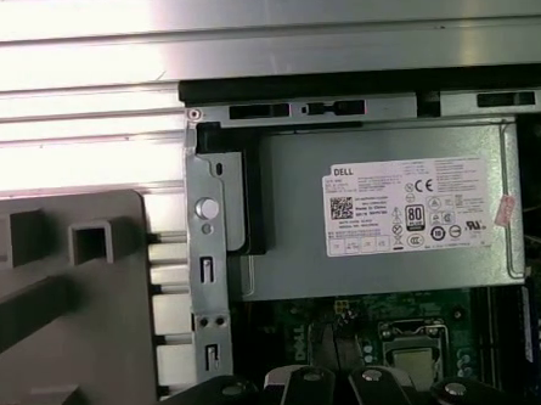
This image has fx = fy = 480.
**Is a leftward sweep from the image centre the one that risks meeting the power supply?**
no

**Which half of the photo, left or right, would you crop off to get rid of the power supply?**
right

